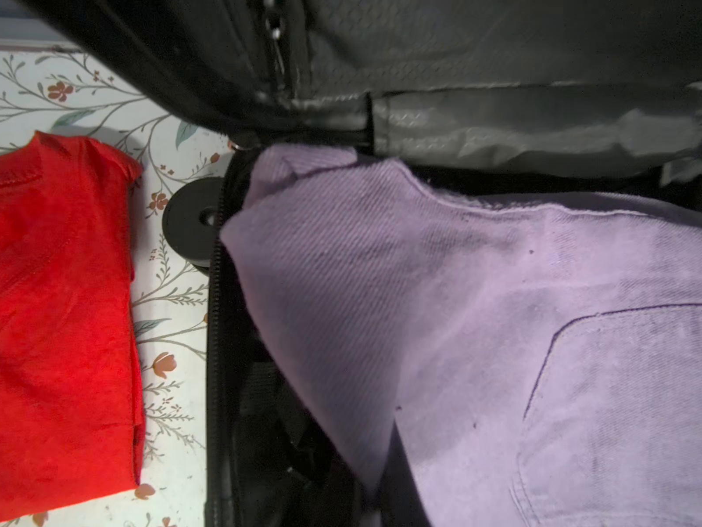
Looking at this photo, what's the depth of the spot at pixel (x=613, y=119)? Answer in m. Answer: about 0.159 m
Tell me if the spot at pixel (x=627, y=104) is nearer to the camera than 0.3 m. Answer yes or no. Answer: yes
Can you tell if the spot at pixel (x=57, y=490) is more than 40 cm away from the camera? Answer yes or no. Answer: no
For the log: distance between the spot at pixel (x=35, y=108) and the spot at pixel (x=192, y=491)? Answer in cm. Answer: about 28.6 cm
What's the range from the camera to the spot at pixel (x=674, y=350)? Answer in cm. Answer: about 13.5 cm
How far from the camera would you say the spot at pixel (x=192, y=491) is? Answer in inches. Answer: about 8.1 in
